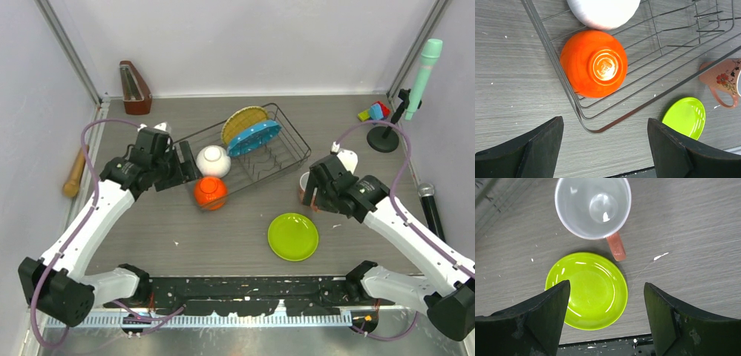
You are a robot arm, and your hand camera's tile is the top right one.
<question>How much left-right adjustment before the fingers are lined up with the orange bowl at (594, 63)?</question>
<answer>Left: 0.015 metres.</answer>
<question>Forward gap along the tool axis between gripper tips and the orange bowl at (594, 63)?</question>
<answer>~0.106 metres.</answer>
